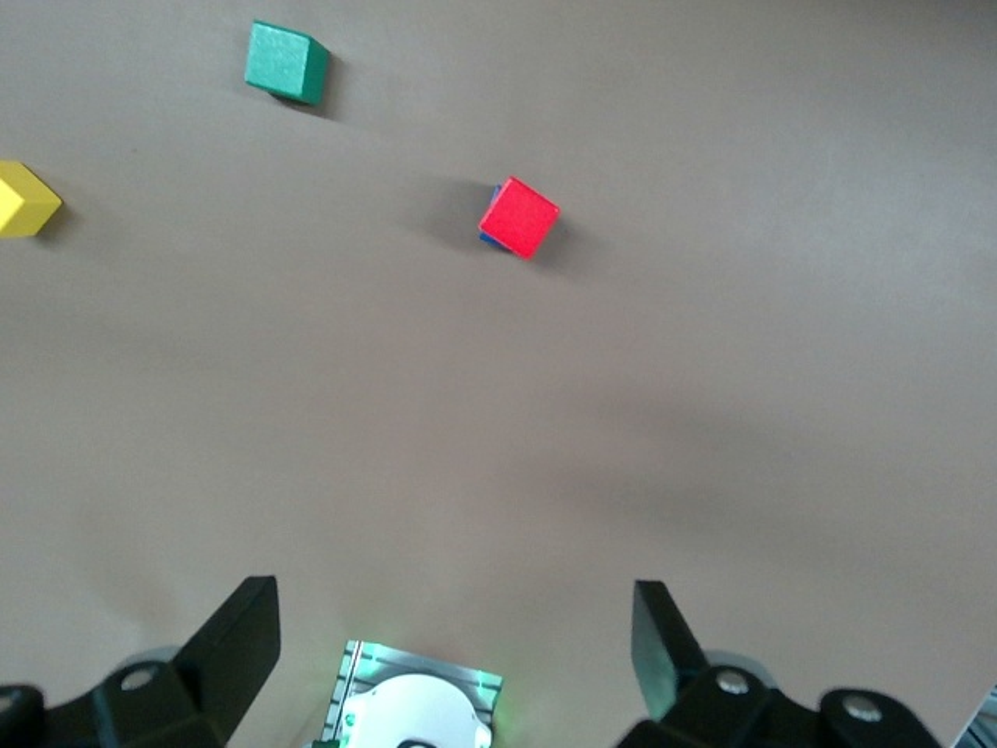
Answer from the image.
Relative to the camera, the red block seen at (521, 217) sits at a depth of 19.6 inches.
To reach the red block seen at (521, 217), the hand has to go right.
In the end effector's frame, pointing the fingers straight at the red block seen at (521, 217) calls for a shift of 1.2 inches right and 5.9 inches up.
